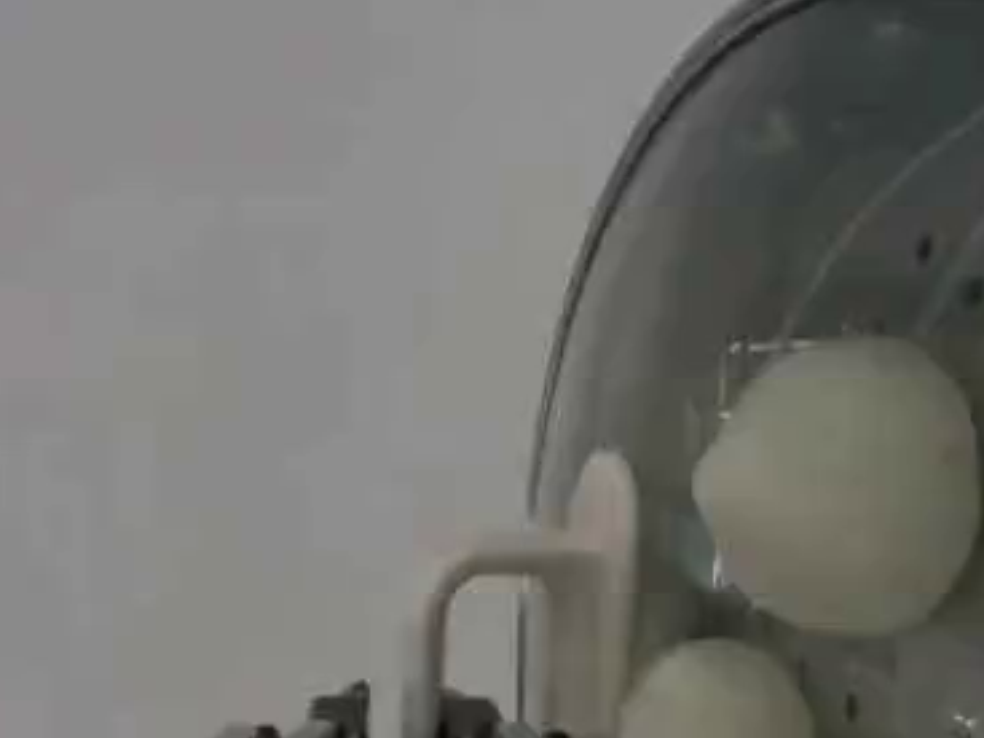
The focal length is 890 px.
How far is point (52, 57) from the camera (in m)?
0.476
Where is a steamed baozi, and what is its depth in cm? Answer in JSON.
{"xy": [837, 484], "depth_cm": 20.7}
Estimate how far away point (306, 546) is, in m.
0.529
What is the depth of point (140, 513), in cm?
51.7
